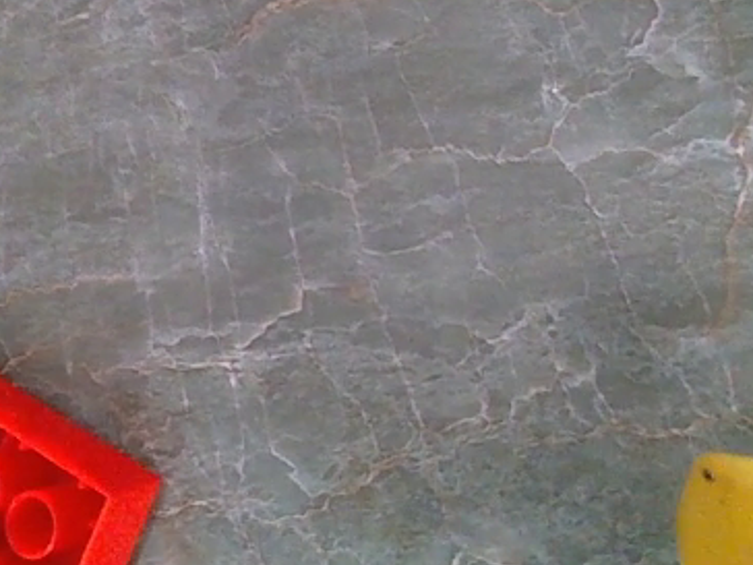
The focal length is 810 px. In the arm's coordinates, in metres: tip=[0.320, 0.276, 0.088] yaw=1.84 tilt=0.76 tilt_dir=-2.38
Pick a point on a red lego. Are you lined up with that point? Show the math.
Red lego: at (7, 512)
Spot straight below the gripper: (423, 436)
Offset right in the image ~ -0.080 m
Offset up in the image ~ -0.016 m
Image right, in the arm's axes = (cos(yaw), sin(yaw)) = (cos(1.84), sin(1.84)) = (-0.266, 0.964)
Image up, in the arm's axes = (-sin(yaw), cos(yaw)) = (-0.964, -0.266)
Move = offset right * image right + offset up * image up = -0.080 * (-0.266, 0.964) + (-0.016) * (-0.964, -0.266) = (0.037, -0.073) m
New position = tip + move = (0.320, 0.276) + (0.037, -0.073) = (0.357, 0.203) m
Distance to move = sqrt(0.037**2 + (-0.073)**2) = 0.082 m
Lined up (within 0.02 m)? 0.082 >= 0.02, so no
